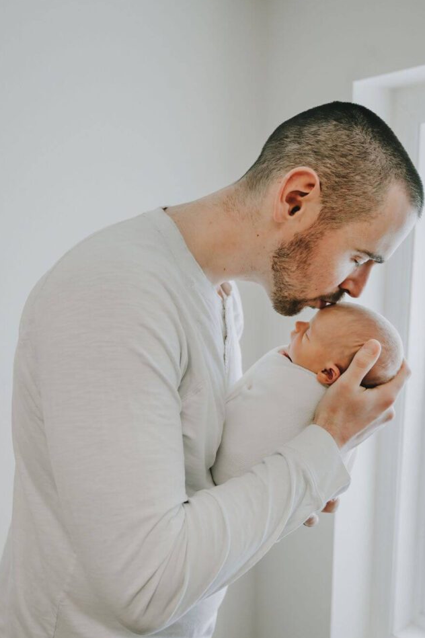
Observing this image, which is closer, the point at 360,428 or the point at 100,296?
the point at 100,296

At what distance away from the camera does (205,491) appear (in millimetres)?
790

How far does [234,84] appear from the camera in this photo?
1.92 metres

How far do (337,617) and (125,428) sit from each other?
5.12 ft

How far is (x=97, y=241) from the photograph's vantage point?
0.81 m

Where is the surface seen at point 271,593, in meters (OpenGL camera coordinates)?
(0.21, -1.00, -2.14)

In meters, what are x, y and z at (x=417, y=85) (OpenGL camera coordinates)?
(0.58, 0.66, -1.69)

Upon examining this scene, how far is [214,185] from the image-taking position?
75.5 inches

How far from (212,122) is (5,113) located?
0.69 m

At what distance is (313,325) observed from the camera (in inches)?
45.4

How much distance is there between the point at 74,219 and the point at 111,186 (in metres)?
0.15

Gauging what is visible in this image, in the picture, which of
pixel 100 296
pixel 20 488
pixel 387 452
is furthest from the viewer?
pixel 387 452

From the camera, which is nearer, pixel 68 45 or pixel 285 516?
pixel 285 516

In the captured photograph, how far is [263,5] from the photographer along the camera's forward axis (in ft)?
6.43

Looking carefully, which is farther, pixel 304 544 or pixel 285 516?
pixel 304 544

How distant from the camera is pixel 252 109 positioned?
6.51 ft

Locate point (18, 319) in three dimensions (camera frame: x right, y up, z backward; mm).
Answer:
(-494, -2, -1501)

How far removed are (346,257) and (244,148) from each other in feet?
3.66

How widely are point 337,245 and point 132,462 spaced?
49 centimetres

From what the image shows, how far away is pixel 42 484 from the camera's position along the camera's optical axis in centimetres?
87

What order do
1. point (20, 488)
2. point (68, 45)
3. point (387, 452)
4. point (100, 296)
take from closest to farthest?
1. point (100, 296)
2. point (20, 488)
3. point (68, 45)
4. point (387, 452)

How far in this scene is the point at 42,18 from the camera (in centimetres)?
145

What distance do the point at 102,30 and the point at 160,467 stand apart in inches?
51.3
